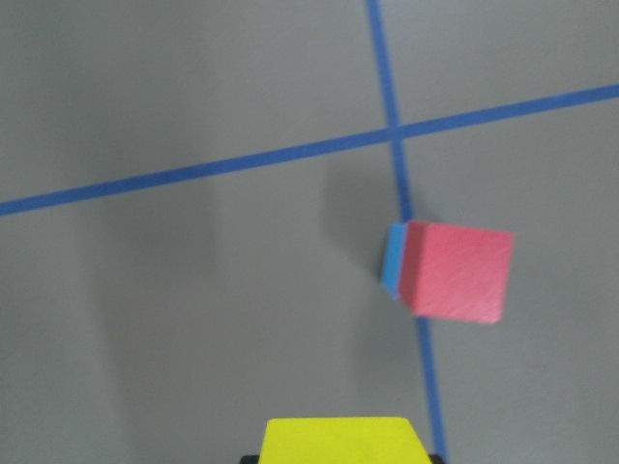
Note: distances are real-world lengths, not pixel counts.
The point at (x=67, y=99) and the point at (x=489, y=43): distance?
324 mm
Quick one: depth of the point at (x=568, y=378)?
362 mm
Estimate the true distance between the point at (x=506, y=95) and the point at (x=568, y=378).
231 mm
Report the depth value at the point at (x=67, y=99).
342 mm
What distance is the point at (x=124, y=315) from the camera at?
356 mm
